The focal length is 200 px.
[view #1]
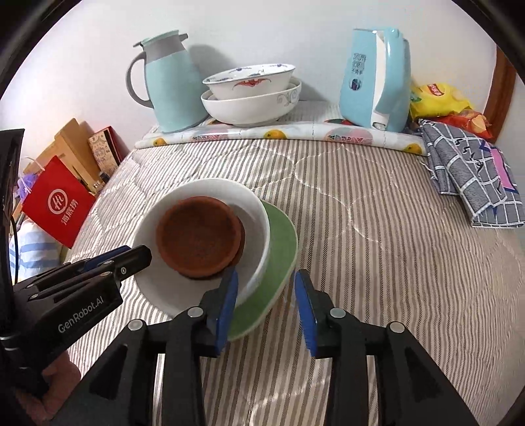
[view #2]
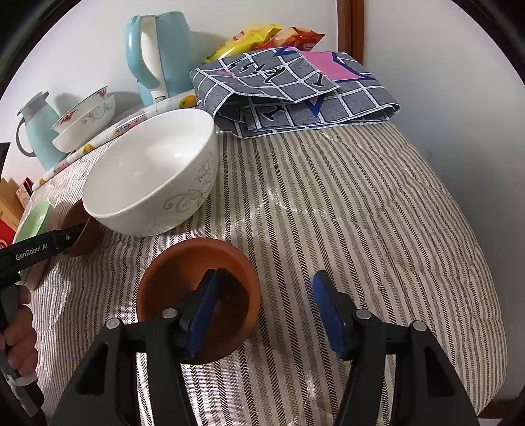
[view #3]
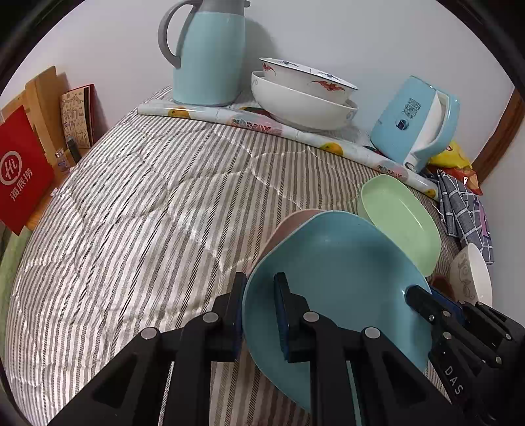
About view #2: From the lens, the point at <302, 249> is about 13.4 cm away.
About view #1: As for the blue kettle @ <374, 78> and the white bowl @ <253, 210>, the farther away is the blue kettle.
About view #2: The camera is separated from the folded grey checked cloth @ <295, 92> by 21.3 cm.
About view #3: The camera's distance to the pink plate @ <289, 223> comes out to 16.9 cm.
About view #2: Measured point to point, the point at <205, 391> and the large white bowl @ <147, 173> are 18.7 cm apart.
